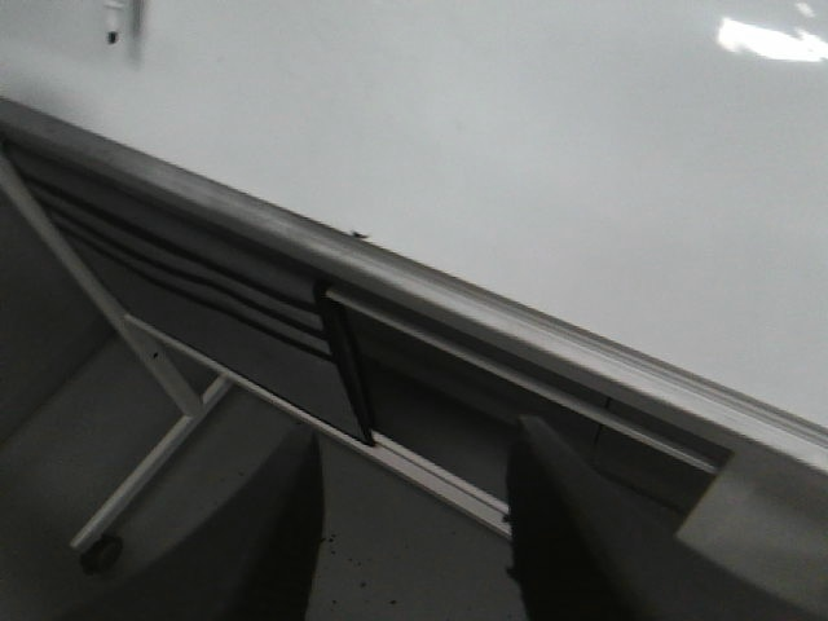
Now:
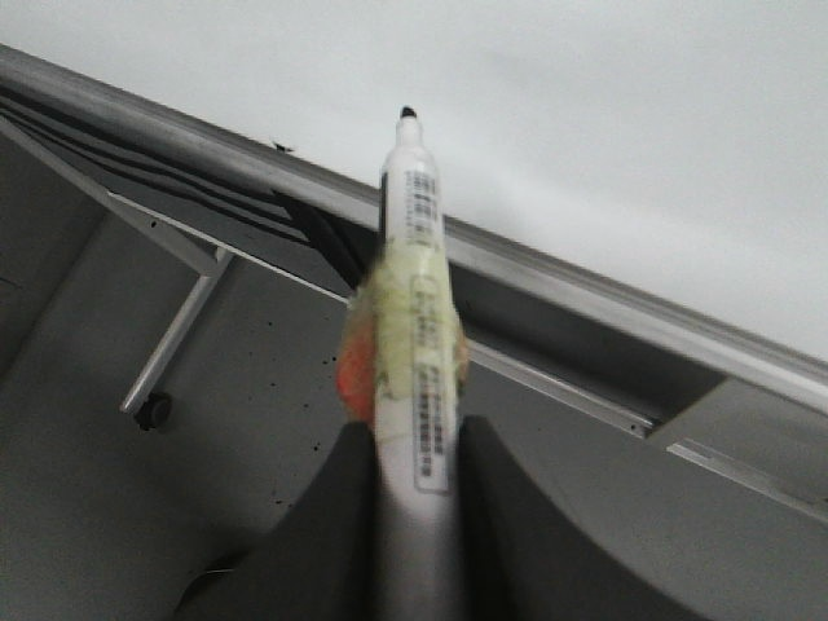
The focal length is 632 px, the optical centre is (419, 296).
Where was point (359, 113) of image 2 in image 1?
[431, 207]
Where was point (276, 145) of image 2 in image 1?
[352, 232]
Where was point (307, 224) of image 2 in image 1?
[335, 335]
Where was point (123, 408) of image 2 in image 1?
[73, 544]
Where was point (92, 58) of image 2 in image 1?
[209, 158]
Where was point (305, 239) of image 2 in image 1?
[329, 353]
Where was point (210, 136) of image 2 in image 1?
[297, 223]
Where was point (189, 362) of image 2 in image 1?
[149, 507]
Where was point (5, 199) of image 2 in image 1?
[10, 319]
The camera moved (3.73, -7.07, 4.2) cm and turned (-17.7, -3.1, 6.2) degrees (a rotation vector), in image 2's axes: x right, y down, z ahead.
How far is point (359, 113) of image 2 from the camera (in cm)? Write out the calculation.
In image 1: (431, 207)
Lens distortion: small
Without the rotation = (431, 207) rotated by (17.7, 3.1, -6.2) degrees = (446, -11)
Parallax in y = -11 - 113 = -124 px
Pixels from centre = -11 - 296 = -307 px
Depth = (focal length * move down - pixels from centre * move ahead) / parallax = (632 * (-7.07) - (-307) * 4.2) / (-124) = (-4468.24 - (-1289.4)) / (-124) = -3178.84 / (-124) = 25.6 cm
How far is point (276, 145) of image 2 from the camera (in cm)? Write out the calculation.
In image 1: (352, 232)
Lens distortion: small
Without the rotation = (352, 232) rotated by (17.7, 3.1, -6.2) degrees = (364, 29)
Parallax in y = 29 - 145 = -116 px
Pixels from centre = 29 - 296 = -267 px
Depth = (focal length * move down - pixels from centre * move ahead) / parallax = (632 * (-7.07) - (-267) * 4.2) / (-116) = (-4468.24 - (-1121.4)) / (-116) = -3346.84 / (-116) = 28.9 cm
